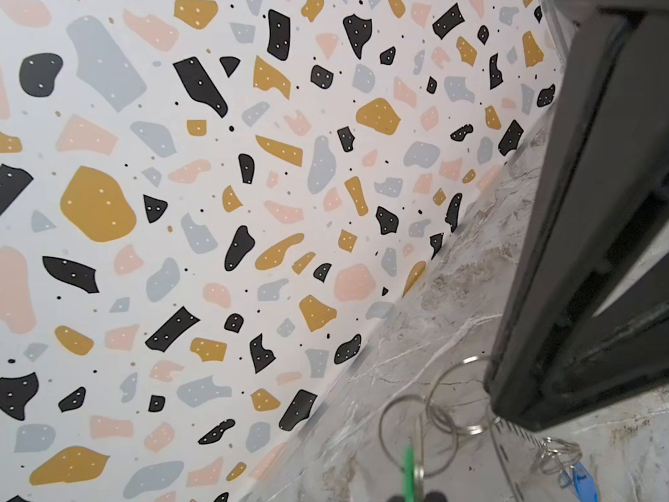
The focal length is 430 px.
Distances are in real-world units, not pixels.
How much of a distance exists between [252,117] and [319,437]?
36.1 cm

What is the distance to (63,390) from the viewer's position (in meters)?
0.478

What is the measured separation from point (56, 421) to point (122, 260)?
0.164 meters

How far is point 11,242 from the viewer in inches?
17.41

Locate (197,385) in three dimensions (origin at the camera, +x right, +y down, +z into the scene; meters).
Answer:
(-0.154, 0.148, 0.535)

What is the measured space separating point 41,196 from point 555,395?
0.478 m

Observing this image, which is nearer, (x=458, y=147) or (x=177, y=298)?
(x=177, y=298)

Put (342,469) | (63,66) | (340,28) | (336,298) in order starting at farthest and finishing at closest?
(336,298) > (340,28) > (342,469) > (63,66)

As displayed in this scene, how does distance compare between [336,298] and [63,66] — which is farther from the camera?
[336,298]

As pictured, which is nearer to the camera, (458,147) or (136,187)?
(136,187)

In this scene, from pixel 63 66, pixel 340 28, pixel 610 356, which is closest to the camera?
pixel 610 356

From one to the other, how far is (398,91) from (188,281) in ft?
1.110

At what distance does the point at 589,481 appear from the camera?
0.994ft

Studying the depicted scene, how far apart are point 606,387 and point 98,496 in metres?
0.570

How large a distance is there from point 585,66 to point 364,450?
0.471m

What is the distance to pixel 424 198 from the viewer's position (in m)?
0.621

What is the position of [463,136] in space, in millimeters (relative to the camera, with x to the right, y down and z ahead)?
(195, -157, 629)

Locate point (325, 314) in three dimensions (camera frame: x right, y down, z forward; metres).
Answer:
(-0.007, 0.081, 0.589)

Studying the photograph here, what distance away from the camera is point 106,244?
18.62 inches

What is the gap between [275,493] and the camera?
530 millimetres

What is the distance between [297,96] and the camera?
0.524 meters

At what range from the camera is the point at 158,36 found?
46.1 cm

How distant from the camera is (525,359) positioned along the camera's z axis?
0.085m
